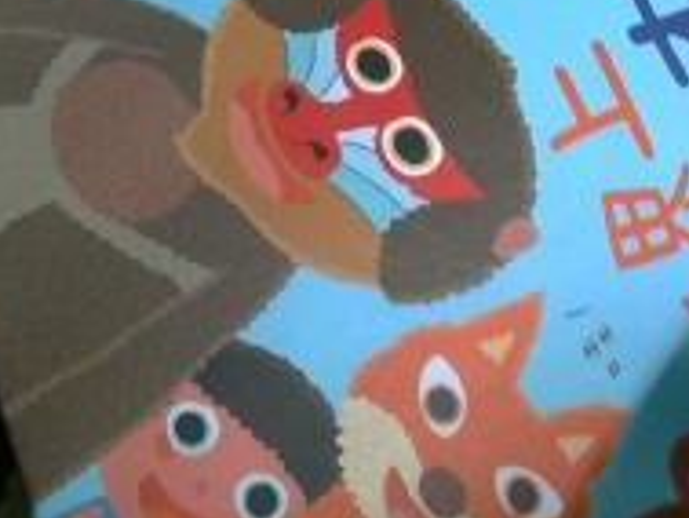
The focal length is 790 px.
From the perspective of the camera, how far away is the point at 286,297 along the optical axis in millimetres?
84

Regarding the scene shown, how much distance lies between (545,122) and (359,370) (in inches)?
1.55

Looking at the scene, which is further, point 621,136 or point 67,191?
point 621,136

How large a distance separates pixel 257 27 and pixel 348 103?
0.53 inches

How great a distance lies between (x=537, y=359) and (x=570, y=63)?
3.8 centimetres

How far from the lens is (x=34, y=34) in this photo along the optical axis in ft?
0.27

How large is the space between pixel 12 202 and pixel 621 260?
0.228 ft

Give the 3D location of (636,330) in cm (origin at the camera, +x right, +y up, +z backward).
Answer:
(3.5, -0.8, -9.5)

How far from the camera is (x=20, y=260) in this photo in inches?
3.04

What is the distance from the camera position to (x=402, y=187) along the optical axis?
0.09 meters

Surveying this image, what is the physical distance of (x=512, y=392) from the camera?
8.9 cm

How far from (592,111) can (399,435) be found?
0.158ft

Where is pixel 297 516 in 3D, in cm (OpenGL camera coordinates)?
(-0.5, -2.6, -7.9)

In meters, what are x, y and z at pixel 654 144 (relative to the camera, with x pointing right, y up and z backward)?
(0.040, 0.015, -0.102)

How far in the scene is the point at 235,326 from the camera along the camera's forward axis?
0.08 metres

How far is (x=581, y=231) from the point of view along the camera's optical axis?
0.10 m

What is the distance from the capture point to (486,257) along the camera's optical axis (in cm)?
9.2

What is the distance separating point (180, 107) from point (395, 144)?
0.081 ft

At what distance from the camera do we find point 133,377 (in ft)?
0.26
